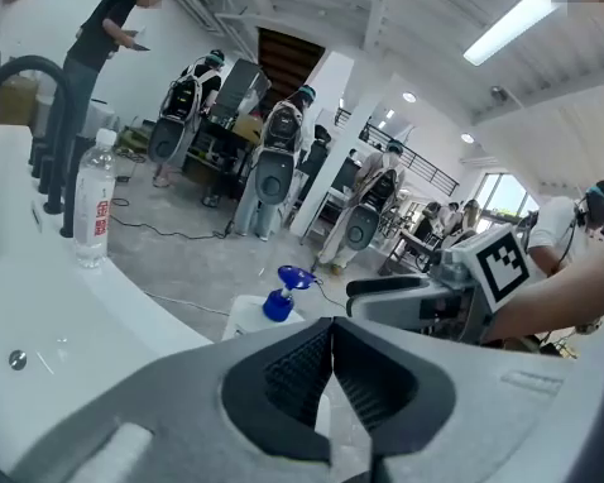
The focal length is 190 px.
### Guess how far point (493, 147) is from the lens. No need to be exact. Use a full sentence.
Point (493, 147) is at a depth of 1.8m.

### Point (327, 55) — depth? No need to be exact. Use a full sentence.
Seen from the camera, point (327, 55) lies at a depth of 2.1m.

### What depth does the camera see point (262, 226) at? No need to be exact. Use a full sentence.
The estimated depth of point (262, 226) from the camera is 2.0m.

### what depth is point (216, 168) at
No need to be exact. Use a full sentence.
Point (216, 168) is at a depth of 2.3m.

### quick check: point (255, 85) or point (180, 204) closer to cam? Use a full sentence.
Between point (180, 204) and point (255, 85), the nearer to the camera turns out to be point (180, 204).

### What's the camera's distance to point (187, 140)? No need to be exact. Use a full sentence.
From where the picture was taken, point (187, 140) is about 1.7m away.

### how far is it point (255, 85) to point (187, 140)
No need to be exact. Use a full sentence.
distance from point (255, 85) to point (187, 140) is roughly 1.7m

